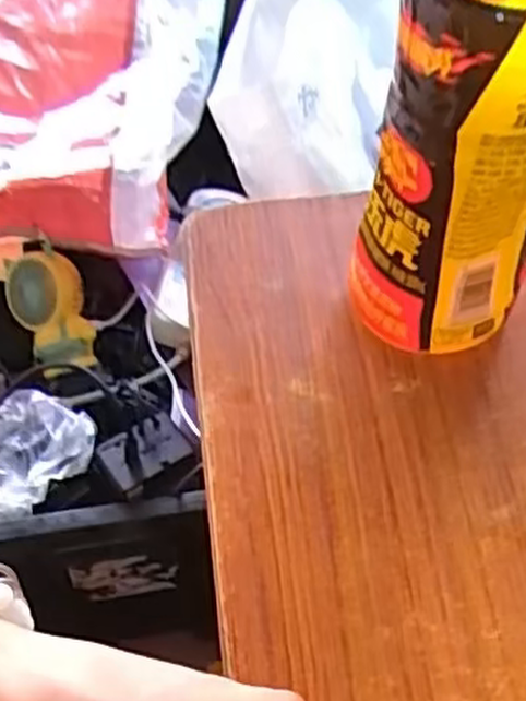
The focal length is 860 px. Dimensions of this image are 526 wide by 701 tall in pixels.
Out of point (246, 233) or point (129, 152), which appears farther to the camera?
point (129, 152)

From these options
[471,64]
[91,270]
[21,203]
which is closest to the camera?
[471,64]

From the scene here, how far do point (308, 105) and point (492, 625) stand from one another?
32.3 cm

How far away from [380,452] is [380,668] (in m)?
0.092

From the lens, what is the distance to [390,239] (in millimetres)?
354

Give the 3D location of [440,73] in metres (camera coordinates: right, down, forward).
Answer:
(0.053, -0.081, 0.286)

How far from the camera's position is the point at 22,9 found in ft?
2.730

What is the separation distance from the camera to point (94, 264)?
817 millimetres

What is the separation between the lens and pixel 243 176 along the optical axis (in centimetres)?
52.3

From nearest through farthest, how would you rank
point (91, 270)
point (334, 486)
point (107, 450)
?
1. point (334, 486)
2. point (107, 450)
3. point (91, 270)

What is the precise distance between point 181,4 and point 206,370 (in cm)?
61.8

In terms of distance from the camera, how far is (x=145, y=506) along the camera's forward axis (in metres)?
0.647

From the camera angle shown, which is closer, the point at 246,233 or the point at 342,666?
the point at 342,666

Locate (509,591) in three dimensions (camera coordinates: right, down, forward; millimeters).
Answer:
(92, 90, 316)

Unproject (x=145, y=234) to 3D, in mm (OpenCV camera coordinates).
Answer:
(-101, -95, 756)

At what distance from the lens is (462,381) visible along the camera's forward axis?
1.226 ft

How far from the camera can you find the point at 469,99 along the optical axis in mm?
285

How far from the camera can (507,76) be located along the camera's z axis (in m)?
0.276

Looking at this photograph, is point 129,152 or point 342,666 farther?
point 129,152

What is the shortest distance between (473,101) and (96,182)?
48.6cm

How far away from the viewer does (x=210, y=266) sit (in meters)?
0.408

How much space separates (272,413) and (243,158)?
19.8 cm

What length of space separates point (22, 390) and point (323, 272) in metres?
0.378
